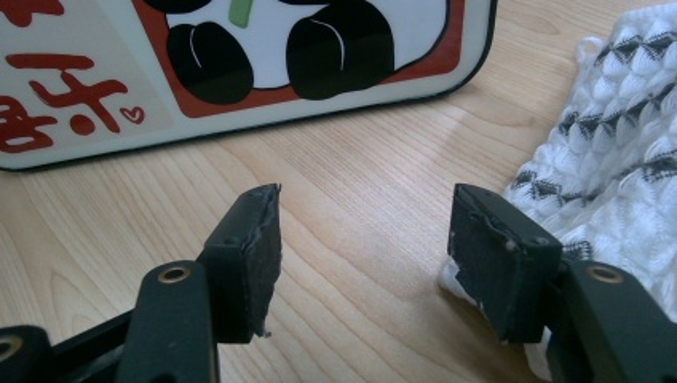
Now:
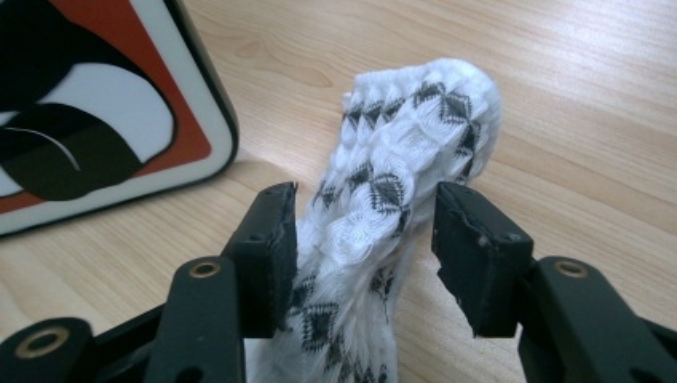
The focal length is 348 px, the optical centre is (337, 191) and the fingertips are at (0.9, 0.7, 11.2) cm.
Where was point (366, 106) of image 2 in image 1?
[647, 37]
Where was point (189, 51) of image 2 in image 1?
out of view
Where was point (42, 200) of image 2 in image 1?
[297, 96]
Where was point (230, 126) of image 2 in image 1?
[486, 41]
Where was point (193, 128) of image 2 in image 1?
[455, 38]
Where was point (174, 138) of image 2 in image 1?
[434, 47]
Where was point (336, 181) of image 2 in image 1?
[599, 110]
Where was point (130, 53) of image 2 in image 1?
out of view
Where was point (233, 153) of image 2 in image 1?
[474, 72]
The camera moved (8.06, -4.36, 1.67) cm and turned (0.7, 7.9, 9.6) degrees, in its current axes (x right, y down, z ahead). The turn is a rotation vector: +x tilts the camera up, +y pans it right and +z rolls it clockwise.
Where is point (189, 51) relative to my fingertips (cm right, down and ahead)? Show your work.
Match in image 1: out of view, so can't triangulate
Depth by eye ≈ 12.3 cm
Right of the camera = (x - centre x) * depth / focal length = (189 - 337) * 12.3 / 348 = -5.2 cm
Down from the camera = (y - centre y) * depth / focal length = (51 - 191) * 12.3 / 348 = -4.9 cm
Offset = (right, down, depth) - fingertips = (-5.2, -4.9, 12.3) - (0.9, 0.7, 11.2) = (-6.1, -5.6, 1.1) cm
Between the fingers? no
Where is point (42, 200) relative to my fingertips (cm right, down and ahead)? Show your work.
Match in image 1: (297, 96)
Lens distortion: small
Corrected for the turn = (297, 96) rotated by (-0.7, -7.9, -9.6) degrees = (232, 110)
Disparity in x = 232 - 42 = 190 px
Pixels from centre = 232 - 337 = -105 px
Depth = (focal length * move right - pixels from centre * move ahead) / disparity = (348 * 8.06 - (-105) * 1.67) / 190 = (2804.88 - (-175.35)) / 190 = 2980.23 / 190 = 15.7 cm
Right of the camera ≈ -13.5 cm
Down from the camera ≈ 0.4 cm
Offset = (right, down, depth) - fingertips = (-13.5, 0.4, 15.7) - (0.9, 0.7, 11.2) = (-14.4, -0.3, 4.5) cm
Between the fingers? no
